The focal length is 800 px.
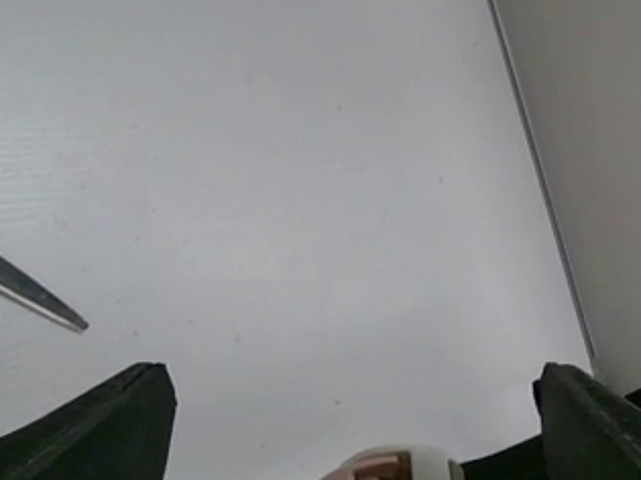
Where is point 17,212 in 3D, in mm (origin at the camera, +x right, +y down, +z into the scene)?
(-141, -12, 385)

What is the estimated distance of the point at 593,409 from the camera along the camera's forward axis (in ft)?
0.36

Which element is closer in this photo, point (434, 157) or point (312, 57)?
point (312, 57)

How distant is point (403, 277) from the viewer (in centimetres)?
59.3

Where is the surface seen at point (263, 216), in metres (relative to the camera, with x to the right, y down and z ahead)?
(-0.034, -0.014, 0.502)

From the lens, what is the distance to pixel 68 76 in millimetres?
424

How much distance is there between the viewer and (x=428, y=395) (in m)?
0.58

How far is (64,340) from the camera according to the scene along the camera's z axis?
1.265 feet

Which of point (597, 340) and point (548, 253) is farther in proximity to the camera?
point (597, 340)

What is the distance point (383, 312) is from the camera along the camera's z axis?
564 millimetres

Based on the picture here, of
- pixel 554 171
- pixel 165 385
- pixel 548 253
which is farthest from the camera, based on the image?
pixel 554 171

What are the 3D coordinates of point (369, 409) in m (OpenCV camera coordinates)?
(0.033, 0.114, 0.529)

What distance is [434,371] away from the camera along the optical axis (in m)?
0.59

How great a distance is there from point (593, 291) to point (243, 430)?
53.8cm

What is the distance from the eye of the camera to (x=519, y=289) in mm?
717

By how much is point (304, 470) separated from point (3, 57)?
0.28 metres

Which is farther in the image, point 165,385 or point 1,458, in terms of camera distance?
point 165,385

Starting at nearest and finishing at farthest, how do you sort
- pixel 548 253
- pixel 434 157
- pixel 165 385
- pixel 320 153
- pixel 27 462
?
pixel 27 462 → pixel 165 385 → pixel 320 153 → pixel 434 157 → pixel 548 253

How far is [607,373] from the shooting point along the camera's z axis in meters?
0.87

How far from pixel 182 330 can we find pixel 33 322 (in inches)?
3.27

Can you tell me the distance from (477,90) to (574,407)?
2.151 feet

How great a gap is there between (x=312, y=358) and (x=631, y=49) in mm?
513

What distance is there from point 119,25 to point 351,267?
21.3 centimetres
